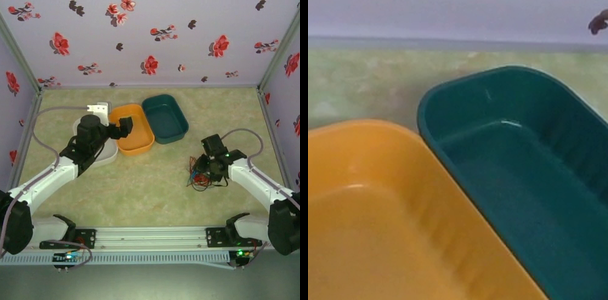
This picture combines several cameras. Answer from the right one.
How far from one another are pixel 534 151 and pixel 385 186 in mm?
156

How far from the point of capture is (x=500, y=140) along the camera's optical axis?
0.455m

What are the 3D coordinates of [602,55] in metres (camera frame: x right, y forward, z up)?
(0.188, 0.617, 0.124)

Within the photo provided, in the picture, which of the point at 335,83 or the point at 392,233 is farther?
the point at 335,83

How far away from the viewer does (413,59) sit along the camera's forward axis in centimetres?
50.4

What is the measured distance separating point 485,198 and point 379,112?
12.8 centimetres

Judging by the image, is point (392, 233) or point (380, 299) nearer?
point (380, 299)

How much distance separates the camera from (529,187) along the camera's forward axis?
0.427 metres

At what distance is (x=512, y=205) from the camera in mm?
409

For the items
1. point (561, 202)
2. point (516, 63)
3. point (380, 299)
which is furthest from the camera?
point (516, 63)

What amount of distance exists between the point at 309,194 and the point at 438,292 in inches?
4.57

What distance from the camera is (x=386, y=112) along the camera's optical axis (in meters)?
0.445

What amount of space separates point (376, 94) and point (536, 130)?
0.159 metres

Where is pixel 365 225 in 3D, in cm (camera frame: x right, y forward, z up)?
(-6.9, 35.7, -5.5)

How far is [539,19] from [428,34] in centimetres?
14.5

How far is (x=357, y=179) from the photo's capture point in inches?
14.54

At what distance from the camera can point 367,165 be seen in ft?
1.194

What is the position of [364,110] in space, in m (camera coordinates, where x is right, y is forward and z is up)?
(-0.087, 0.438, 0.036)

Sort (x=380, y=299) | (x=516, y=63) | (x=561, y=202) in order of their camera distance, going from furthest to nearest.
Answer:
(x=516, y=63)
(x=561, y=202)
(x=380, y=299)

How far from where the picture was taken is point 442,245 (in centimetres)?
35.2

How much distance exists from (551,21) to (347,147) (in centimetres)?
36.6

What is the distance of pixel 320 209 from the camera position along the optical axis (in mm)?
353

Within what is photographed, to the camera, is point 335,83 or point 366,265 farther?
point 335,83
